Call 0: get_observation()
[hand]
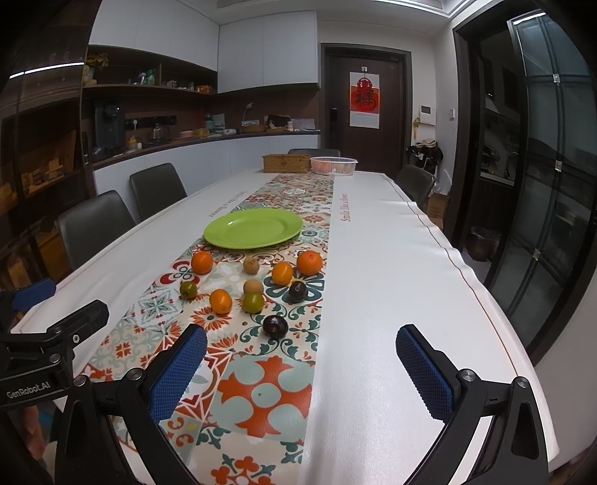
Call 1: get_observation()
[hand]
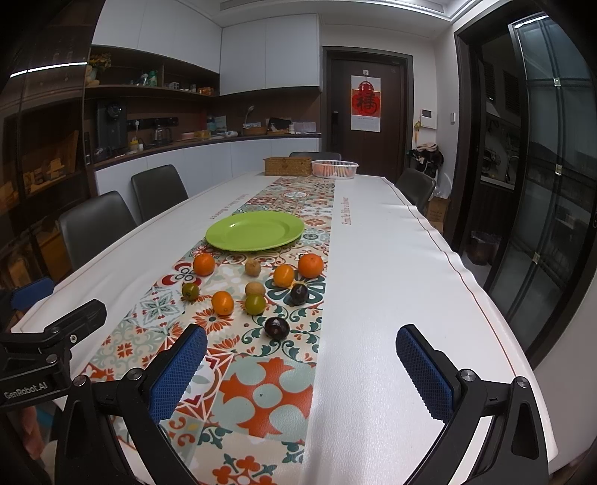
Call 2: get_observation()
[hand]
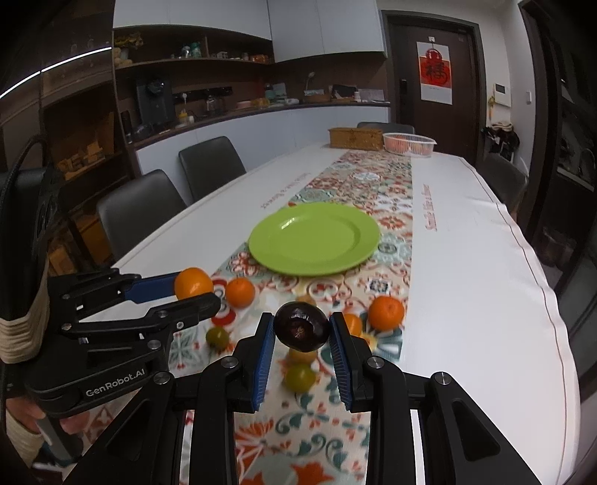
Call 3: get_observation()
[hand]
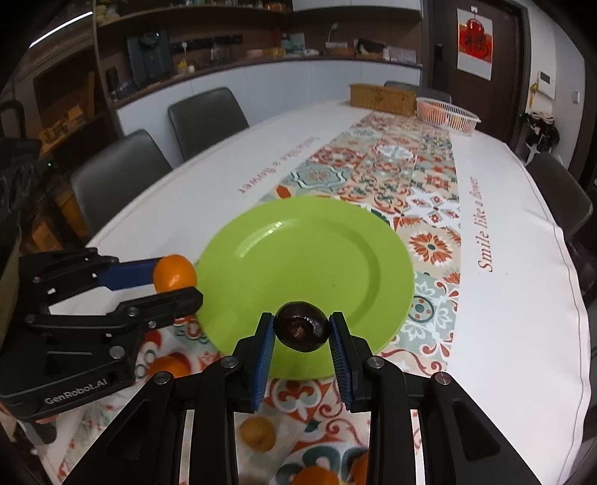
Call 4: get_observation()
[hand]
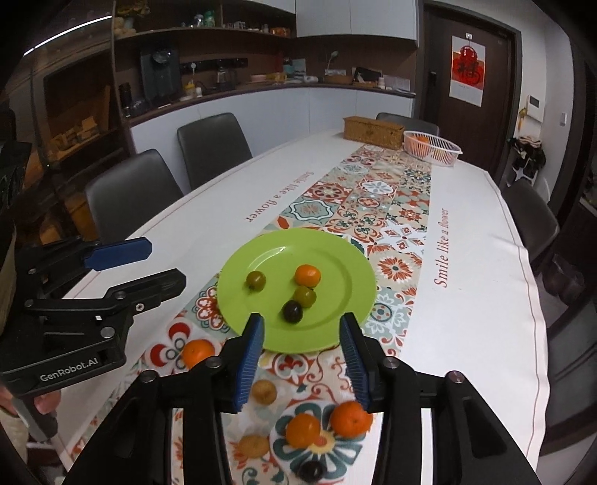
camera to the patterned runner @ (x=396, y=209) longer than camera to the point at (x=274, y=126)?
No

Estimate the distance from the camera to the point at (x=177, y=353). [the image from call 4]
0.250 meters

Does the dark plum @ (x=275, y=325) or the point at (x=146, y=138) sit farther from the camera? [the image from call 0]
The point at (x=146, y=138)

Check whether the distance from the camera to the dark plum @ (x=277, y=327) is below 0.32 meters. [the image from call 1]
Yes

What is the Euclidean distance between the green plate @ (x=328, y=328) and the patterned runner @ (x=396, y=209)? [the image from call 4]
0.344 meters

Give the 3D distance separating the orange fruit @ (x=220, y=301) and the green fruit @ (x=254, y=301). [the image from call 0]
0.044 meters

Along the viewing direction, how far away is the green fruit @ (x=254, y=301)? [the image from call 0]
0.285 meters

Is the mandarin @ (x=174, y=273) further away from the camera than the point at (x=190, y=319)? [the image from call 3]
No

